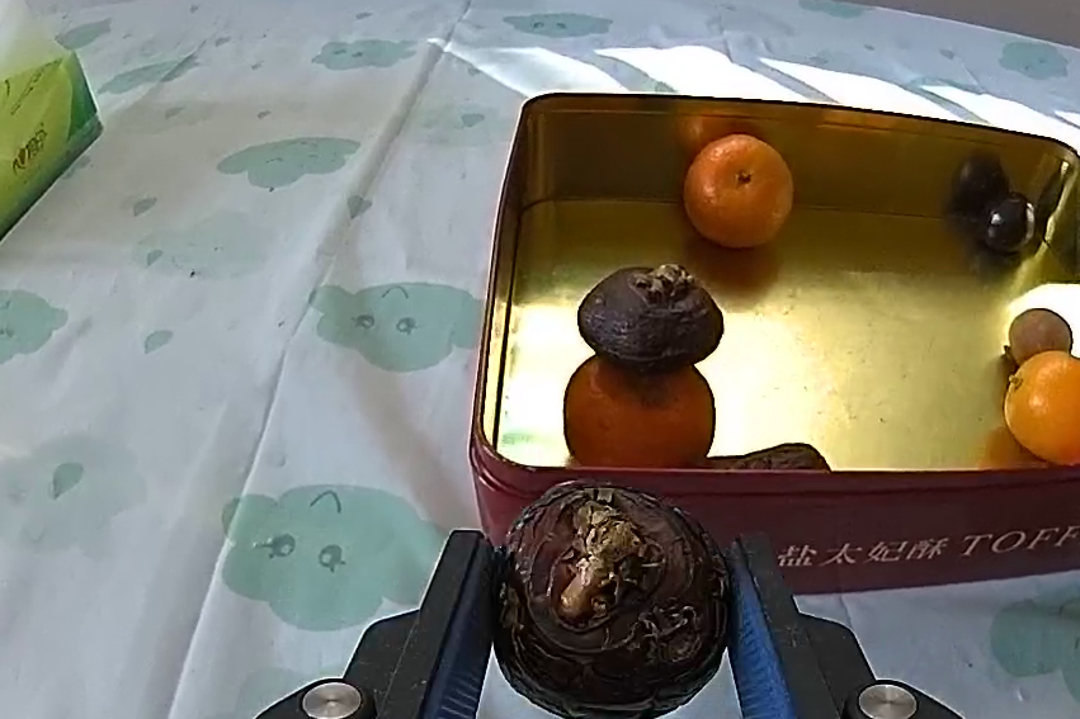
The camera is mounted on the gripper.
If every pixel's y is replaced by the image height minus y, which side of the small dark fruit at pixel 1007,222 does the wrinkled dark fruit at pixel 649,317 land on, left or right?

Left

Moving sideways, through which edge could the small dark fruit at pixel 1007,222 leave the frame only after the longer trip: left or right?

Left

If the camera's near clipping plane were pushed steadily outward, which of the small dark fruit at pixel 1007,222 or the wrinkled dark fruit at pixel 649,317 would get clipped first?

The wrinkled dark fruit

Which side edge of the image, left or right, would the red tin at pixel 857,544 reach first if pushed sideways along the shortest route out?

Right

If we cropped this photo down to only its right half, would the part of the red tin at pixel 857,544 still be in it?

Yes

